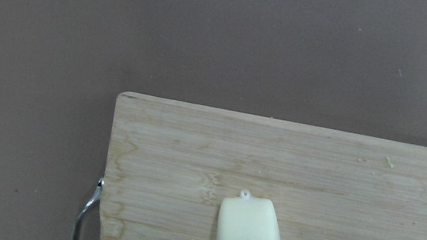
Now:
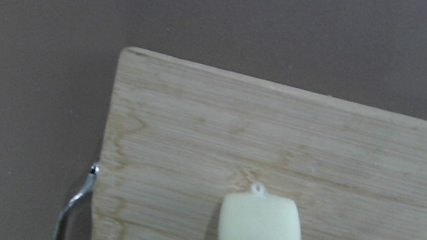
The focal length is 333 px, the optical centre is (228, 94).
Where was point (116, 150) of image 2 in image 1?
[116, 167]
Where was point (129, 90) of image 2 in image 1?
[123, 122]
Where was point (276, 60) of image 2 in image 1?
[231, 93]
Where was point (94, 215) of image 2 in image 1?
[102, 217]
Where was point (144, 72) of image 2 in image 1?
[134, 109]
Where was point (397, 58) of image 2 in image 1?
[317, 87]
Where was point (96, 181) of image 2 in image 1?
[102, 191]
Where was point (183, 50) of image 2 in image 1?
[163, 90]
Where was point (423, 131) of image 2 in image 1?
[335, 139]
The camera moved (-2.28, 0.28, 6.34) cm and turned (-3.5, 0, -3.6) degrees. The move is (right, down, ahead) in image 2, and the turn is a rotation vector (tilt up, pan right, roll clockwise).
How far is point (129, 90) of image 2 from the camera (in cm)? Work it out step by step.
Match in image 1: (123, 122)
Lens distortion: small
Without the rotation = (123, 122) rotated by (3.5, 0, 3.6) degrees = (122, 95)
Shift in x = 122 - 129 = -7 px, too small to triangulate
Depth by eye ≈ 16.2 cm
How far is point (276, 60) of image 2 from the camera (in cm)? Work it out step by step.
Match in image 1: (231, 93)
Lens distortion: small
Without the rotation = (231, 93) rotated by (3.5, 0, 3.6) degrees = (232, 73)
Shift in x = 232 - 276 = -44 px
Pixels from centre = 232 - 228 = 4 px
Depth = (focal length · move right - pixels from centre · move ahead) / shift = (333 · (-2.28) - 4 · 6.34) / (-44) = (-759.24 - 25.36) / (-44) = -784.6 / (-44) = 17.8 cm
